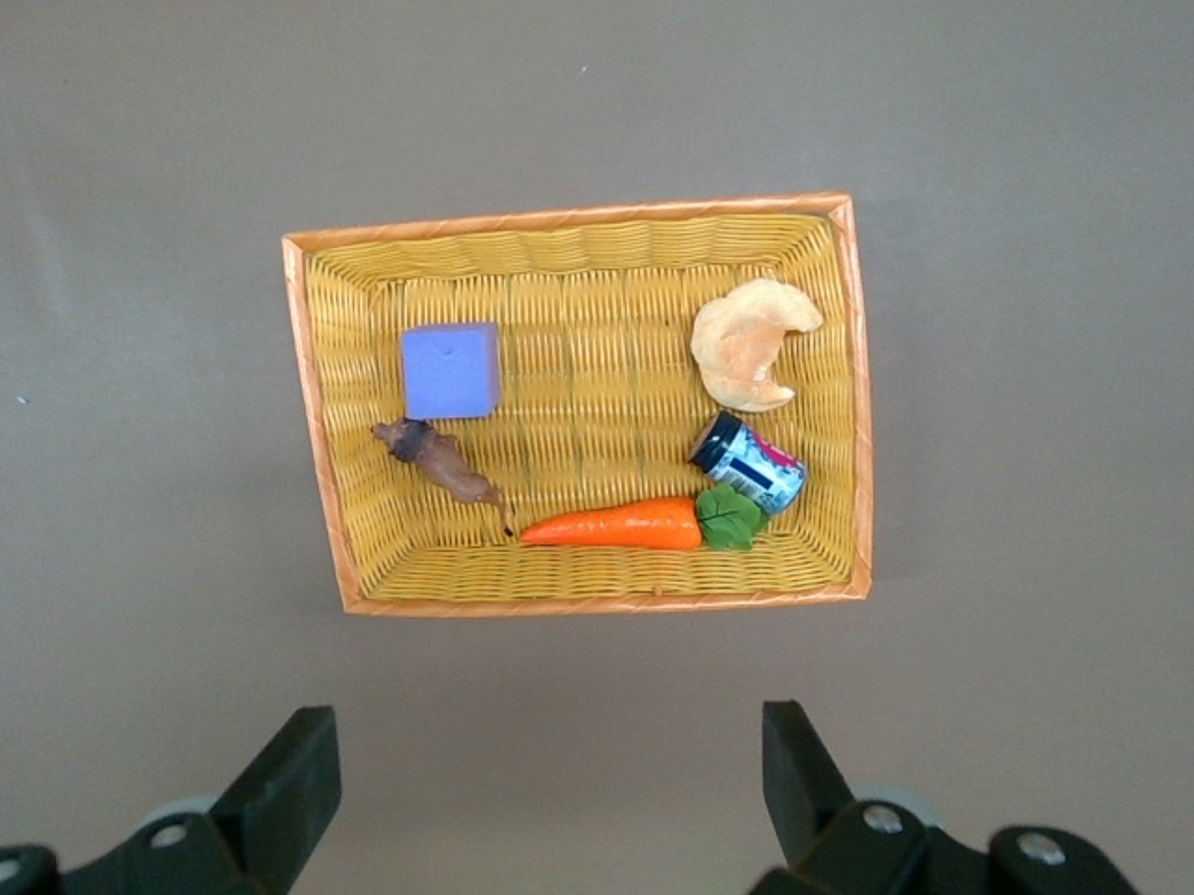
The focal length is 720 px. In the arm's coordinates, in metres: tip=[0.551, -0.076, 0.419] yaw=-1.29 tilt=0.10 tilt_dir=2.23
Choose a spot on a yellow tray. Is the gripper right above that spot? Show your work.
Yellow tray: pixel (560, 215)
Going straight down, the gripper lands at: (633, 446)
Offset right in the image ≈ -0.044 m
Offset up in the image ≈ 0.166 m
Image right, in the arm's axes = (cos(yaw), sin(yaw)) = (cos(-1.29), sin(-1.29)) = (0.277, -0.961)
Image up, in the arm's axes = (-sin(yaw), cos(yaw)) = (0.961, 0.277)
Move = offset right * image right + offset up * image up = -0.044 * (0.277, -0.961) + 0.166 * (0.961, 0.277) = (0.147, 0.088) m
New position = tip + move = (0.551, -0.076) + (0.147, 0.088) = (0.698, 0.012) m
Length of the move = sqrt(0.147^2 + 0.088^2) = 0.171 m
Lined up (within 0.02 m)? 0.171 >= 0.02, so no
